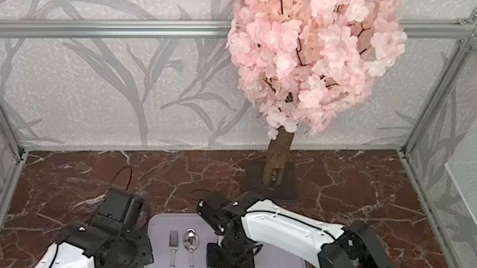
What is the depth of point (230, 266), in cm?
86.0
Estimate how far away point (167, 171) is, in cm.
118.2
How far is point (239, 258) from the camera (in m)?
0.84
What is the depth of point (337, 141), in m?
1.27
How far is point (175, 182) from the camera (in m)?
1.16
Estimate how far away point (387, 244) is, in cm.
102.3
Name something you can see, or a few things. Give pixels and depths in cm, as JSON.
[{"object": "white cartoon handle spoon", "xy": [190, 236], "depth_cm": 100.9}, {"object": "white cartoon handle fork", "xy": [174, 238], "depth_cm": 102.9}, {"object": "dark metal tree base", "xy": [254, 174], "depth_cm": 117.3}]
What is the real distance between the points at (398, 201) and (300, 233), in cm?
62.8
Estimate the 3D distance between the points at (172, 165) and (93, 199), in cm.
24.4
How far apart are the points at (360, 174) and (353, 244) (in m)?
0.62
